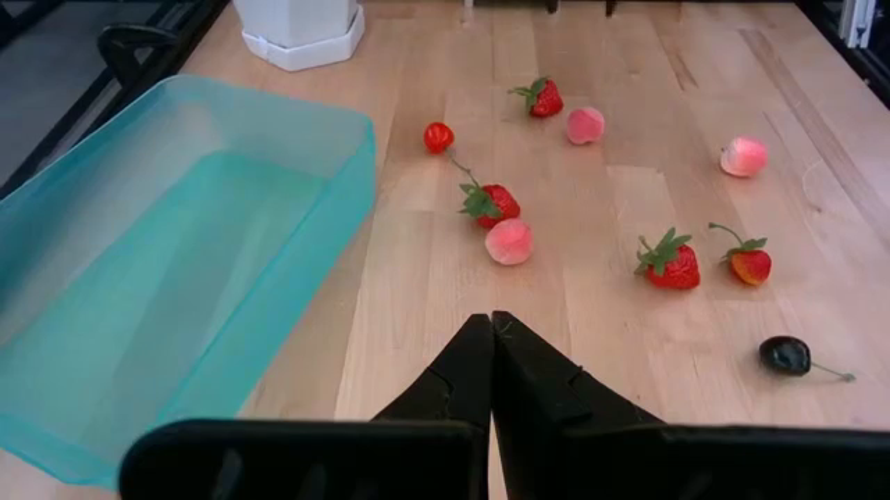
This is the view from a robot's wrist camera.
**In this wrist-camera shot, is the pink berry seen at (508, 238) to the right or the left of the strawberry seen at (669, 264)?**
left

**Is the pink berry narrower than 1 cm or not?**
no

